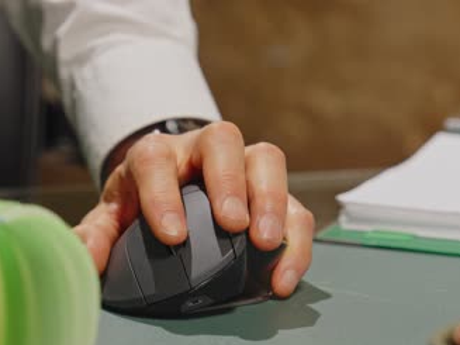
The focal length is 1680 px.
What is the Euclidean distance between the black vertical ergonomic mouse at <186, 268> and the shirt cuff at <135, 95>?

approx. 32.3 centimetres

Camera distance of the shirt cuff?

approx. 109.6 centimetres

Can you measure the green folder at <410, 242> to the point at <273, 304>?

approx. 15.8 centimetres

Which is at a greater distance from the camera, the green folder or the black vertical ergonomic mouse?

the green folder

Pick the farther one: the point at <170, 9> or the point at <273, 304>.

the point at <170, 9>

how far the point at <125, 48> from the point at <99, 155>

approx. 9.5 centimetres

